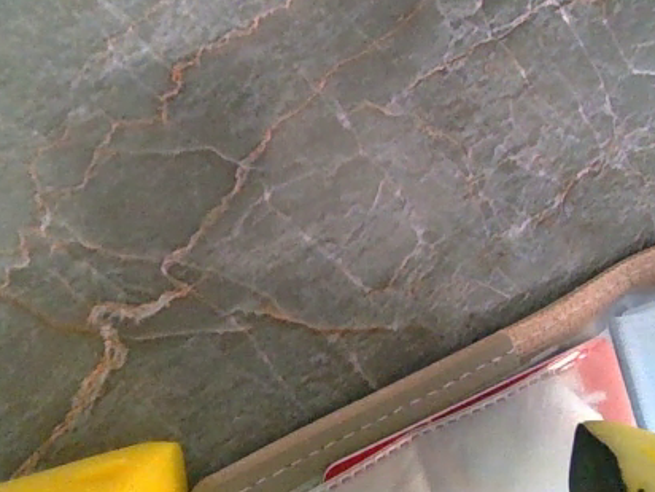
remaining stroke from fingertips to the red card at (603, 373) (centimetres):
2
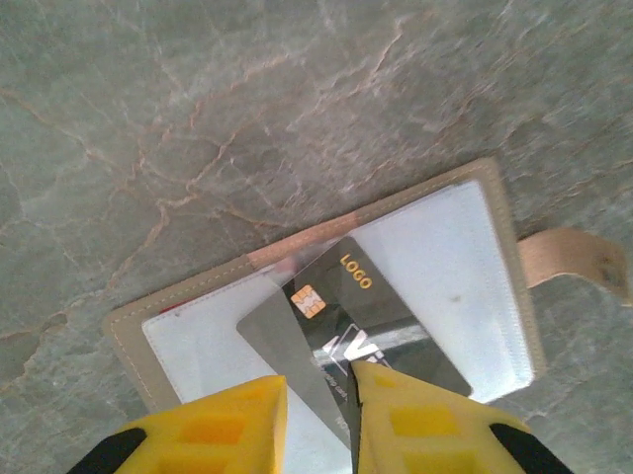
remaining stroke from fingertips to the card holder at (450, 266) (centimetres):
7
